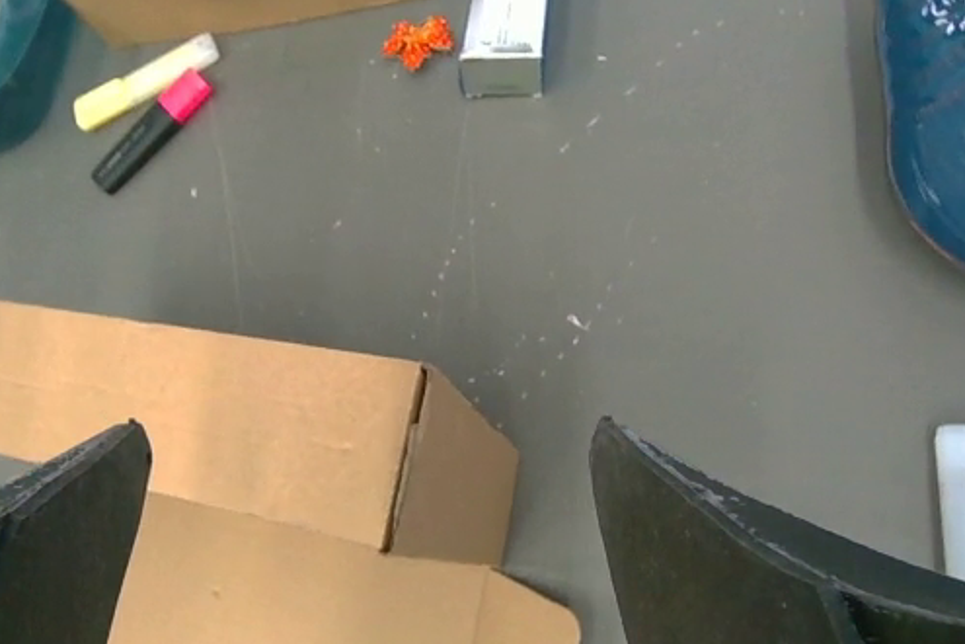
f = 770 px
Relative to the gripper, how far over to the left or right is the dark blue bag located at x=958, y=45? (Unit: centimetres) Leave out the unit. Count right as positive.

+28.3

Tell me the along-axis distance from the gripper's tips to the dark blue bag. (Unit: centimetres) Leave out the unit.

26.3

